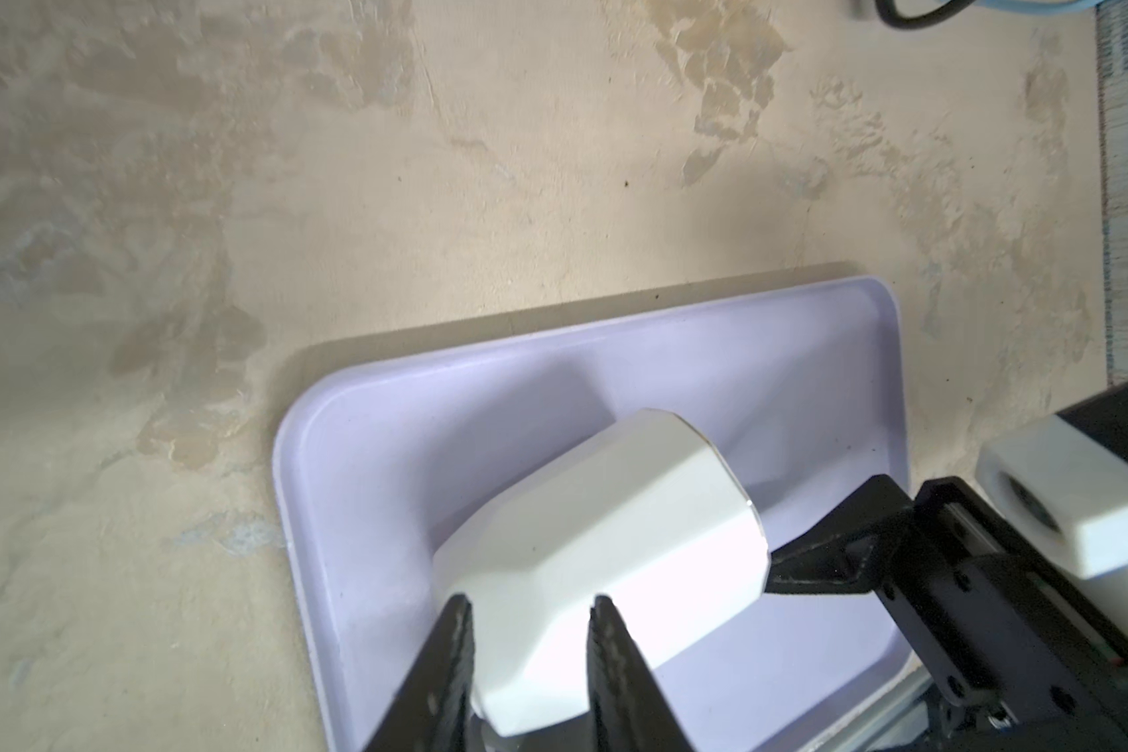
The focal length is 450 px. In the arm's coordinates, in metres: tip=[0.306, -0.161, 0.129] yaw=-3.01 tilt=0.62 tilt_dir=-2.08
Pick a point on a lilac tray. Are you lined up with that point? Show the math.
Lilac tray: pixel (403, 441)
Going straight down, the gripper lands at: (441, 497)
Offset right in the image ~ -0.016 m
Offset up in the image ~ 0.023 m
Image right, in the arm's axes = (cos(yaw), sin(yaw)) = (cos(-3.01), sin(-3.01)) = (-0.991, -0.131)
Image up, in the arm's axes = (-sin(yaw), cos(yaw)) = (0.131, -0.991)
Move = offset right * image right + offset up * image up = -0.016 * (-0.991, -0.131) + 0.023 * (0.131, -0.991) = (0.019, -0.021) m
Goal = tip + move = (0.306, -0.161) + (0.019, -0.021) = (0.325, -0.182) m
Length of the move = sqrt(0.019**2 + (-0.021)**2) = 0.028 m
Lined up (within 0.02 m)? 0.028 >= 0.02, so no
